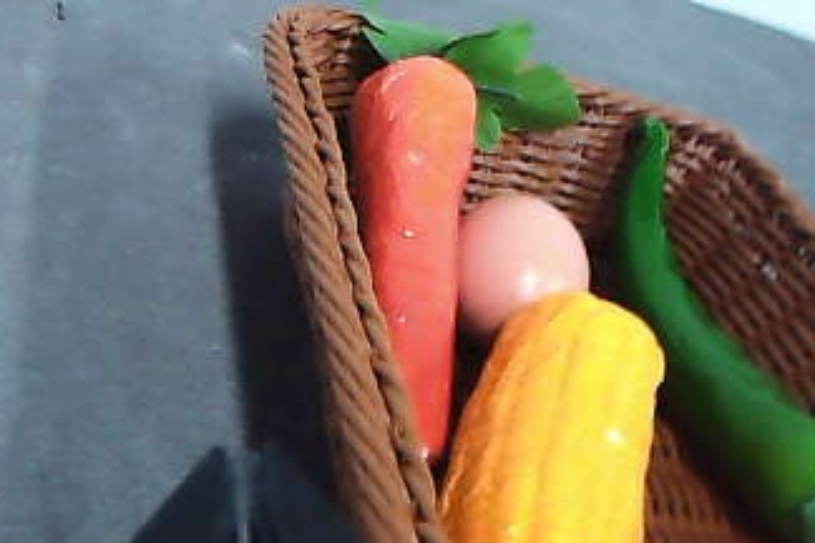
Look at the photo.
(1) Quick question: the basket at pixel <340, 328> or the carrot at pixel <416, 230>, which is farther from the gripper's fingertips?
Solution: the carrot
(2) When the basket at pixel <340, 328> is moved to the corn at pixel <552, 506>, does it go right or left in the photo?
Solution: right
